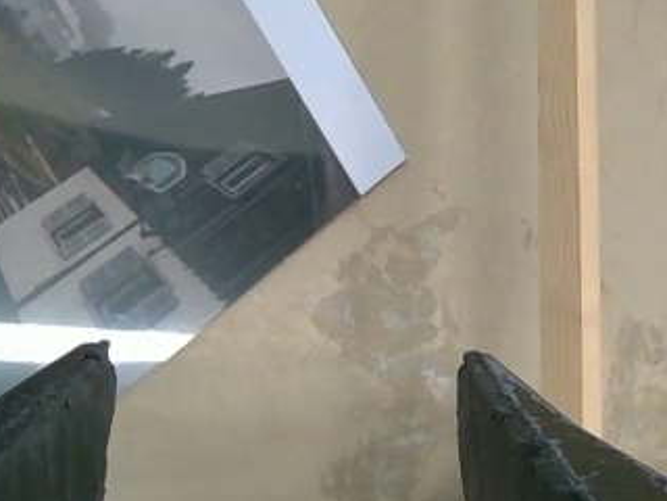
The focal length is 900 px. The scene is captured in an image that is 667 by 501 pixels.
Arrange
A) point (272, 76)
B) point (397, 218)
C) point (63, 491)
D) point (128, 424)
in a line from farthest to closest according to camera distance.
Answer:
1. point (397, 218)
2. point (272, 76)
3. point (128, 424)
4. point (63, 491)

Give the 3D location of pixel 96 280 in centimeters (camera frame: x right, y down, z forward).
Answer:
(-10.1, 1.3, 38.4)

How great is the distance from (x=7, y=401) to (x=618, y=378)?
1.669ft

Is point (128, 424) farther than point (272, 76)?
No

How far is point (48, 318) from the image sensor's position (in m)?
0.372

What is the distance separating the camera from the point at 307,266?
44.7 centimetres

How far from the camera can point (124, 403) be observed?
392mm

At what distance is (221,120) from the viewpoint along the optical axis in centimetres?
42.1

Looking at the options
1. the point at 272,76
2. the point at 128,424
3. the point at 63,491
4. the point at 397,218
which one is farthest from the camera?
the point at 397,218

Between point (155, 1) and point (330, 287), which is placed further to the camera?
point (330, 287)

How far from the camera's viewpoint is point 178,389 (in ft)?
1.333

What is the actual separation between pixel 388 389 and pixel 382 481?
0.047 meters

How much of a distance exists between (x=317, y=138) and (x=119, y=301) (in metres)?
0.130

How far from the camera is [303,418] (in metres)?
0.441

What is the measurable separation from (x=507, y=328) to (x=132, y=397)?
227 millimetres

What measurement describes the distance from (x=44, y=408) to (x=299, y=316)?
1.089ft

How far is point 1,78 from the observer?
0.367m

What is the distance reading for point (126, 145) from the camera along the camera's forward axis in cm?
39.4

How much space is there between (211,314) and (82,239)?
0.224ft

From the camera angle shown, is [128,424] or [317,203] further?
[317,203]

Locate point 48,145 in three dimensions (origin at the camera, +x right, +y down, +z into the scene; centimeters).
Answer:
(-12.0, -4.4, 37.6)

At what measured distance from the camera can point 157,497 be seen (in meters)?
0.398

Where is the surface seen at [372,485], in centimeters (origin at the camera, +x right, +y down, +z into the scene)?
(2.0, 11.9, 46.1)
